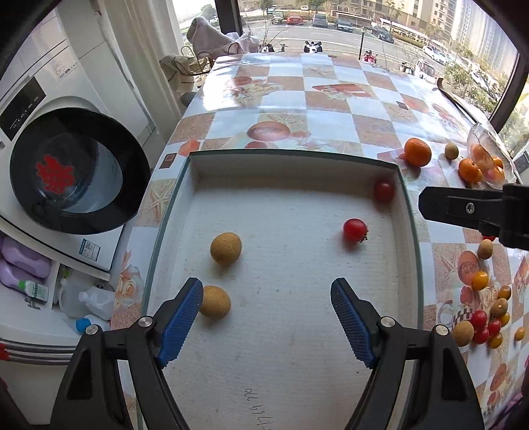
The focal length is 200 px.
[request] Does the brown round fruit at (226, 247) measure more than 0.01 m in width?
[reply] yep
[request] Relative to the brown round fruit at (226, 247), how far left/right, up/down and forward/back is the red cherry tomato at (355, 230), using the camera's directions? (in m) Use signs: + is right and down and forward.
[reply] [+0.102, -0.012, +0.006]
